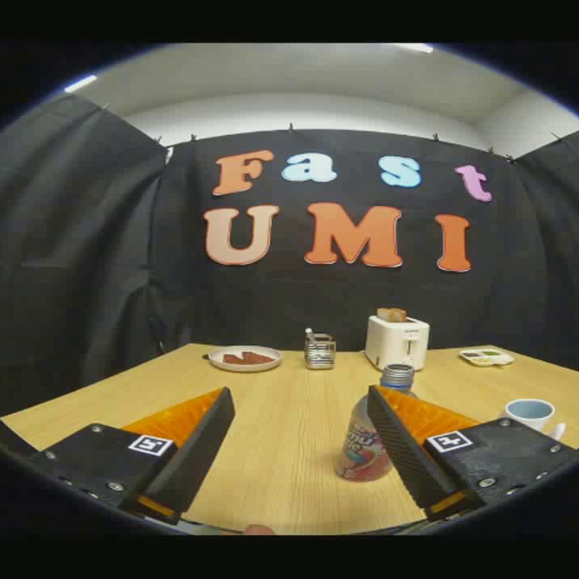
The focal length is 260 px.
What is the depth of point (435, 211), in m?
0.785
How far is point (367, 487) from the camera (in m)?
0.194
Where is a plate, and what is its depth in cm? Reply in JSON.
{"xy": [236, 351], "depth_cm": 79.5}
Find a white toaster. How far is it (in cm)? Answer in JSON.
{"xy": [397, 338], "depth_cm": 59.5}
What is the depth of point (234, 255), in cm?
89.2
